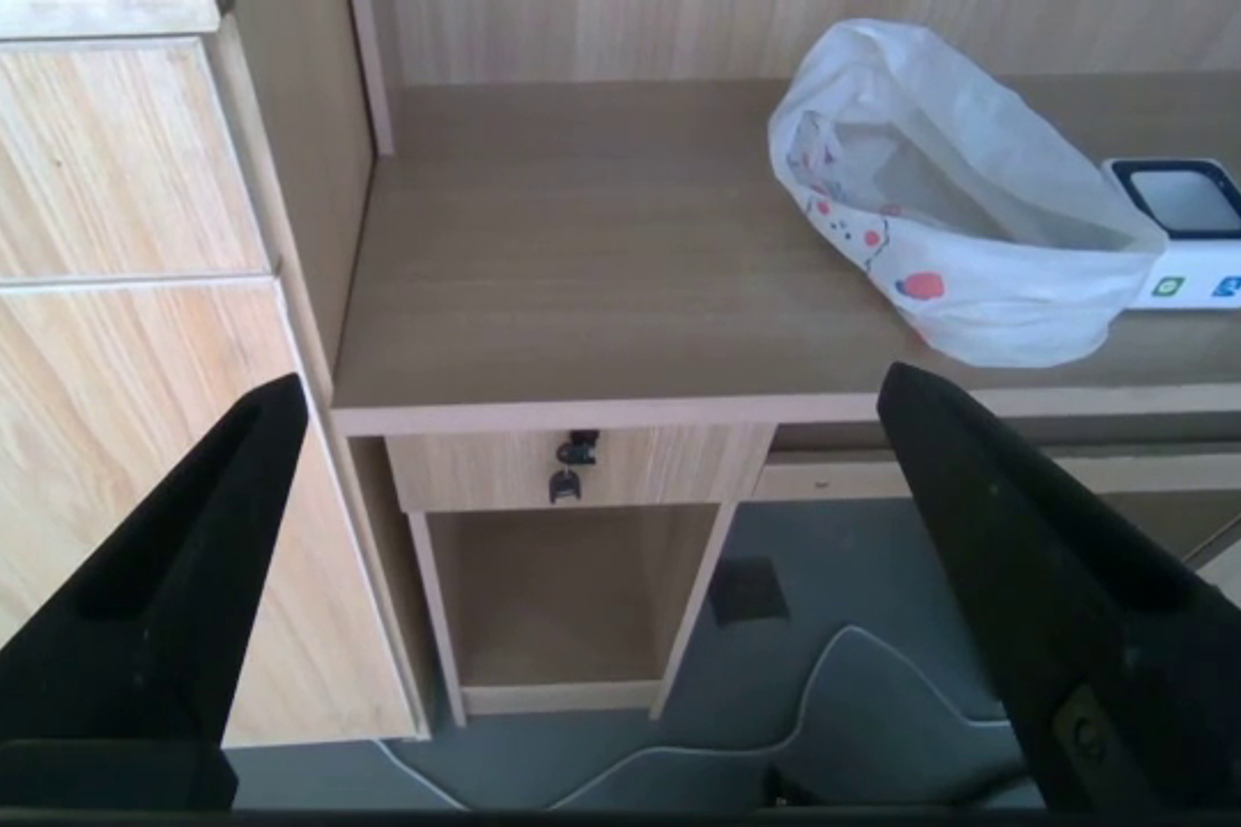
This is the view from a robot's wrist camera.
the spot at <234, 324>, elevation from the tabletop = 7.9 centimetres
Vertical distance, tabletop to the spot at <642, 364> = 0.0 centimetres
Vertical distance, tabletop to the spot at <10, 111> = 21.2 centimetres
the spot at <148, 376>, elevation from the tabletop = 3.9 centimetres
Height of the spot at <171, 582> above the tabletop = 31.5 centimetres
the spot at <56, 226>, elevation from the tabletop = 14.9 centimetres
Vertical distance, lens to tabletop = 39.4 centimetres
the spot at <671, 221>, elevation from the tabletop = 0.0 centimetres
